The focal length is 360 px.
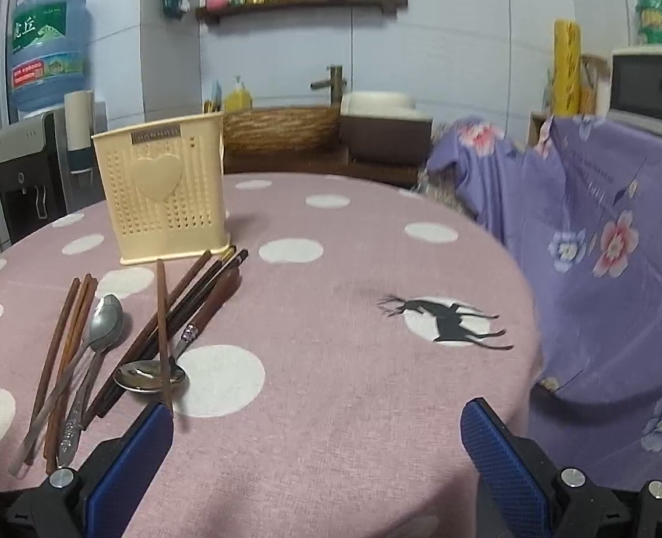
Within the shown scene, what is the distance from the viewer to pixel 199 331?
0.259m

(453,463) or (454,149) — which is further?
(454,149)

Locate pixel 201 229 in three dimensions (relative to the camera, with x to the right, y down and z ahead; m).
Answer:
(-0.142, -0.045, 0.374)

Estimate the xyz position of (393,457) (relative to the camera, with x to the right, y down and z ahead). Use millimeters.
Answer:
(34, 97, 165)

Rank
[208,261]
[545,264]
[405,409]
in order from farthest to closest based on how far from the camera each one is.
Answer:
1. [545,264]
2. [208,261]
3. [405,409]

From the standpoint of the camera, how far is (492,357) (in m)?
0.236

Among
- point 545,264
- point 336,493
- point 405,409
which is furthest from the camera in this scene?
point 545,264

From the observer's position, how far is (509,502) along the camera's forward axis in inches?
2.68

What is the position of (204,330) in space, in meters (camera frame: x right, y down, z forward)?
(-0.099, 0.047, 0.263)

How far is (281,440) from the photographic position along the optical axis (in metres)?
0.175

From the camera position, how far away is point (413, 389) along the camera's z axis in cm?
21.1

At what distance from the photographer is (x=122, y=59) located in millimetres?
838

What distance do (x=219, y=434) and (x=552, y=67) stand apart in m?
1.546

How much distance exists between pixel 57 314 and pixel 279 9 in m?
1.278

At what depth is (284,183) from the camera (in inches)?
27.01

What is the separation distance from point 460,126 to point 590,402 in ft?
2.401

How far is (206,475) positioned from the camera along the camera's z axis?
15.1 centimetres

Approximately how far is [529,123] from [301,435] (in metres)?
1.428

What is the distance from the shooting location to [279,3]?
39.26 inches

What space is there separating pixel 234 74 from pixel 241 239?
1.095 meters

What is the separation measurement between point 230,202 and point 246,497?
500mm

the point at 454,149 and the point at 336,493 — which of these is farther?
the point at 454,149

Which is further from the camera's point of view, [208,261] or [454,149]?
[454,149]
